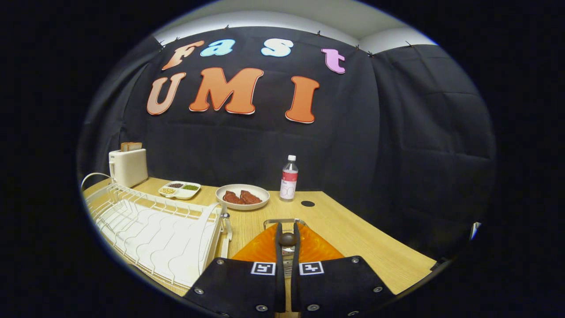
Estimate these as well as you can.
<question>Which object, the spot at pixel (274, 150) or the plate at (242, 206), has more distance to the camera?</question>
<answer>spot at pixel (274, 150)</answer>
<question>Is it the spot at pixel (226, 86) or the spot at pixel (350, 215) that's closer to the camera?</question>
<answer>spot at pixel (350, 215)</answer>
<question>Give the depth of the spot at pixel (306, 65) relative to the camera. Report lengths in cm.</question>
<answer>62.8</answer>
